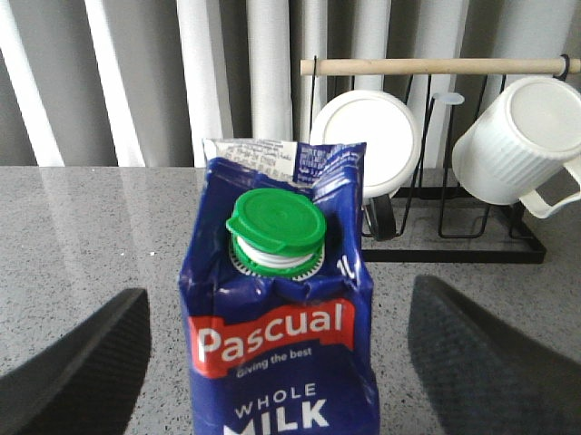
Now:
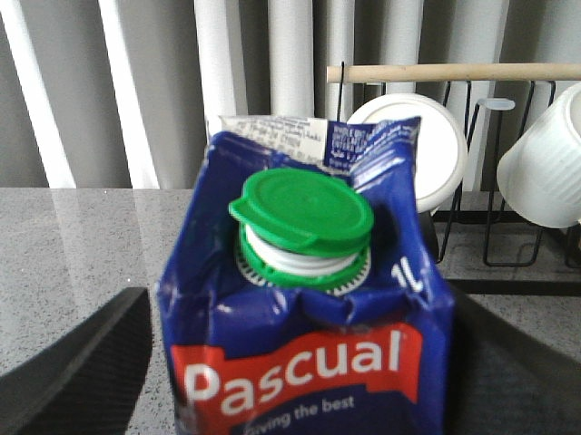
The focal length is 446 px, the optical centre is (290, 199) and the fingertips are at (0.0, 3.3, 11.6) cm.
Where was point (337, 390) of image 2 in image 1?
[300, 343]
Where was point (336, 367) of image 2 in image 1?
[299, 328]
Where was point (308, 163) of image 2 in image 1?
[281, 180]
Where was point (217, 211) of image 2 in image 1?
[215, 221]
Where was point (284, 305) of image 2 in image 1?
[264, 288]
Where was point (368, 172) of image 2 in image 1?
[325, 187]
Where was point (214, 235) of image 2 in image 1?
[214, 238]
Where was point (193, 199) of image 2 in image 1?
[198, 211]
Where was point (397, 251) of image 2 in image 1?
[341, 250]
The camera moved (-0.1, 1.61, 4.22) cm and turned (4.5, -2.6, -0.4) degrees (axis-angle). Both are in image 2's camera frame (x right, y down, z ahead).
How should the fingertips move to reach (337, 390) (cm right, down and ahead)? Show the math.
Same point in image 1: (300, 343)
Lens distortion: small
Without the rotation = (300, 343) rotated by (-4.5, 2.6, 0.4) degrees = (320, 383)
Disparity in x = 320 − 337 = -17 px
Pixels from centre = 320 − 290 = 30 px
Depth = (focal length × move right − pixels from centre × move ahead) / disparity = (446 × (-0.1) − 30 × 4.22) / (-17) = (-44.6 − 126.6) / (-17) = -171.2 / (-17) = 10.1 cm
Right of the camera = (x − centre x) × depth / focal length = (337 − 290) × 10.1 / 446 = 1.1 cm
Down from the camera = (y − centre y) × depth / focal length = (390 − 199) × 10.1 / 446 = 4.3 cm
From the fingertips = (right, down, depth) − fingertips = (1.1, 4.3, 10.1) − (0.0, 3.3, 11.6) = (1.1, 1.0, -1.5) cm
Between the fingers? yes
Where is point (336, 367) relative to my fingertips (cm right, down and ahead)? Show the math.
Same point in image 1: (299, 328)
Lens distortion: small
Without the rotation = (299, 328) rotated by (-4.5, 2.6, 0.4) degrees = (319, 367)
Disparity in x = 319 − 336 = -17 px
Pixels from centre = 319 − 290 = 29 px
Depth = (focal length × move right − pixels from centre × move ahead) / disparity = (446 × (-0.1) − 29 × 4.22) / (-17) = (-44.6 − 122.38) / (-17) = -166.98 / (-17) = 9.8 cm
Right of the camera = (x − centre x) × depth / focal length = (336 − 290) × 9.8 / 446 = 1.0 cm
Down from the camera = (y − centre y) × depth / focal length = (367 − 199) × 9.8 / 446 = 3.7 cm
From the fingertips = (right, down, depth) − fingertips = (1.0, 3.7, 9.8) − (0.0, 3.3, 11.6) = (1.0, 0.4, -1.8) cm
Between the fingers? yes
